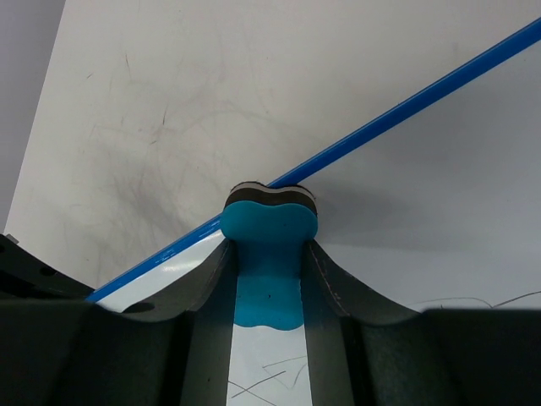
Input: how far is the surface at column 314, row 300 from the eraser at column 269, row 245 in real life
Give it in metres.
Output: Approximately 0.039 metres.
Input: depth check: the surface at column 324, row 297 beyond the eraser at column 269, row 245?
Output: nope
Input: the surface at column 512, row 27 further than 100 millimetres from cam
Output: yep
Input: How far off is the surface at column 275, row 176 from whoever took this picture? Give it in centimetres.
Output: The surface at column 275, row 176 sits about 31.5 centimetres away.
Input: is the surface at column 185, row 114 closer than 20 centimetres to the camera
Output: nope
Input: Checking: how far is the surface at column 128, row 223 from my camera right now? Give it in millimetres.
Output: Somewhere near 402 millimetres.
